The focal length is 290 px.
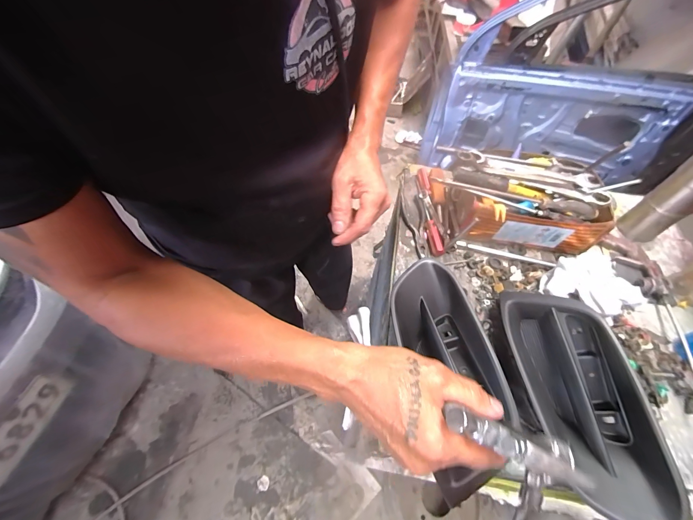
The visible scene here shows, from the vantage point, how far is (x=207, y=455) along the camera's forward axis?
100.2 centimetres

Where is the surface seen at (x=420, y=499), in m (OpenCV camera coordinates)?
(0.224, 0.726, 0.893)

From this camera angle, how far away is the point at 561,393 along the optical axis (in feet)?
1.434

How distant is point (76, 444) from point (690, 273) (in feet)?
4.859

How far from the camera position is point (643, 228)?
1.962 feet

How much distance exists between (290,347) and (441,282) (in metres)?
0.293

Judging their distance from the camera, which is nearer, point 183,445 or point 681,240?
point 681,240

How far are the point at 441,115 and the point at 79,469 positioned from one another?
1.891 metres

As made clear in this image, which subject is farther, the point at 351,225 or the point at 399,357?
the point at 351,225

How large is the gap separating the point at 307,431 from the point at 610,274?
3.301 ft

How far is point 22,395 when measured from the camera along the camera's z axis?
0.649 m

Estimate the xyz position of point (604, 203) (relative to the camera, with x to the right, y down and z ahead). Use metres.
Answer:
(0.458, -0.100, 0.523)

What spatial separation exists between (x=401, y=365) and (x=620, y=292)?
0.504 m

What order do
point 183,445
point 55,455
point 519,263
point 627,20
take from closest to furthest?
point 519,263, point 55,455, point 183,445, point 627,20

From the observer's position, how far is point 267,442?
103.9 centimetres

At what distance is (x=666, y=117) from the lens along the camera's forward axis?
3.780ft

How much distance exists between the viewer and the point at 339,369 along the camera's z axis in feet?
0.792

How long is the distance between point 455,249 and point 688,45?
5.738 ft

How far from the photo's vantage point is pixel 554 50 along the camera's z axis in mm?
1786

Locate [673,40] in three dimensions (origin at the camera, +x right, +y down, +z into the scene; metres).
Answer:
(1.505, -1.013, 1.355)

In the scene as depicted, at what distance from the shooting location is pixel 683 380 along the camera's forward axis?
17.91 inches

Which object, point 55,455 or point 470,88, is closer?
point 55,455

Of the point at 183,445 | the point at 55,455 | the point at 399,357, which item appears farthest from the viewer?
the point at 183,445
